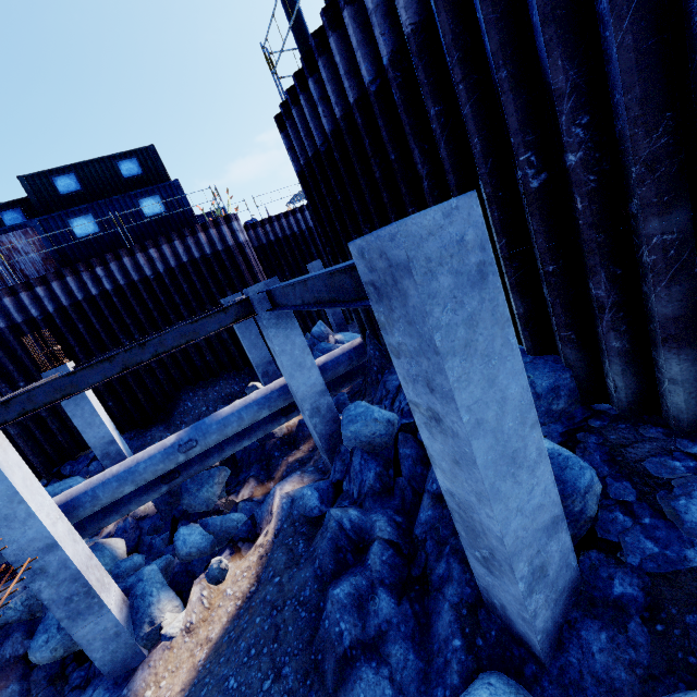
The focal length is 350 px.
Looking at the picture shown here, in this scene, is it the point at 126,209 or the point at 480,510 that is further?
the point at 126,209

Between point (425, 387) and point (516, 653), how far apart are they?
8.44 feet

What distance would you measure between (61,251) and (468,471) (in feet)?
61.0

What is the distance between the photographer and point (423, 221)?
192cm

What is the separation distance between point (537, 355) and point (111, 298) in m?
14.9

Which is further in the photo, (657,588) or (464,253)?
(657,588)

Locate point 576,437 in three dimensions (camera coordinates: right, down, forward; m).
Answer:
(2.55, 0.99, 3.89)

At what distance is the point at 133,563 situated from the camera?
7891mm

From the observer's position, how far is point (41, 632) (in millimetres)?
6594

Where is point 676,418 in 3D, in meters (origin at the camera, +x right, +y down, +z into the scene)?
(3.25, 0.70, 3.45)

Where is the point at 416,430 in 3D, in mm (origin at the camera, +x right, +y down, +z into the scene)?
(1093, 1321, 5598)

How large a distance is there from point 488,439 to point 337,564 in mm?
3642

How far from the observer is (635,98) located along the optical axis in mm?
2660

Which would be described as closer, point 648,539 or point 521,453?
point 521,453

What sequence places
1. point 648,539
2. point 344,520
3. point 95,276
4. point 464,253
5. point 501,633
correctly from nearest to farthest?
point 464,253 → point 648,539 → point 501,633 → point 344,520 → point 95,276

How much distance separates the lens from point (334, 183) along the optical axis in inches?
271

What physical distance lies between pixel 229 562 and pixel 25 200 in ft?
70.5

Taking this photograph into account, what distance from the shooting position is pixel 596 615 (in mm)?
2719

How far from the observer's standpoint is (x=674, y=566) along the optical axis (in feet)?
8.54

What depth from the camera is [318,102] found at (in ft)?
20.1

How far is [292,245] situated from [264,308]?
1489 centimetres

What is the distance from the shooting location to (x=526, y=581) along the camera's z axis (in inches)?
101

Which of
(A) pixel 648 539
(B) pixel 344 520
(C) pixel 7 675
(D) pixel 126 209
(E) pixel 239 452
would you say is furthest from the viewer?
(D) pixel 126 209
